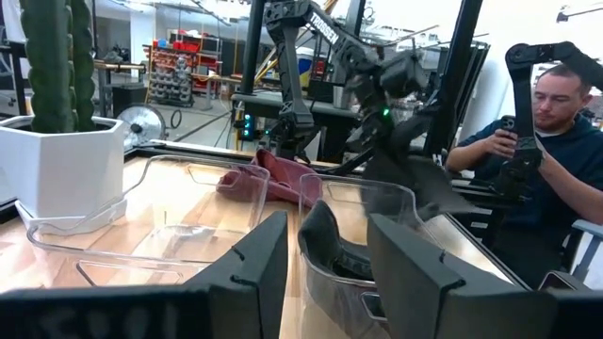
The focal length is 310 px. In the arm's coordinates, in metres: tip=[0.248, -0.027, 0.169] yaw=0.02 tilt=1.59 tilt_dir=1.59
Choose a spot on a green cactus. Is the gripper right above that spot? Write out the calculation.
Green cactus: at (55, 19)
Spot straight below the gripper: below the picture
Offset right in the picture: about -0.315 m
Offset up in the picture: about 0.296 m
Picture right, in the arm's axes = (cos(yaw), sin(yaw)) = (cos(0.02), sin(0.02)) = (1.000, 0.020)
Picture up, in the arm's axes = (-sin(yaw), cos(yaw)) = (-0.020, 1.000)
Move = offset right * picture right + offset up * picture up = -0.315 * (1.000, 0.020) + 0.296 * (-0.020, 1.000) = (-0.321, 0.290) m
Goal = tip + move = (0.248, -0.027) + (-0.321, 0.290) = (-0.073, 0.263) m
Length of the move = sqrt((-0.321)^2 + 0.290^2) = 0.433 m
Lined up (within 0.02 m)? 0.433 >= 0.02, so no
